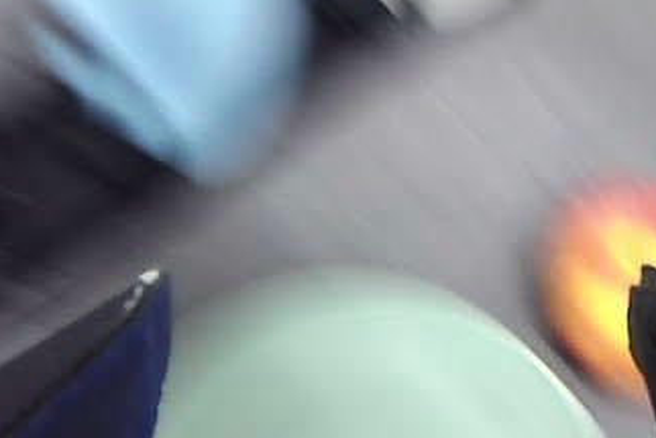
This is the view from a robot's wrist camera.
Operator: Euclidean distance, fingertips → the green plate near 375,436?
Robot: It measures 27.3 cm.
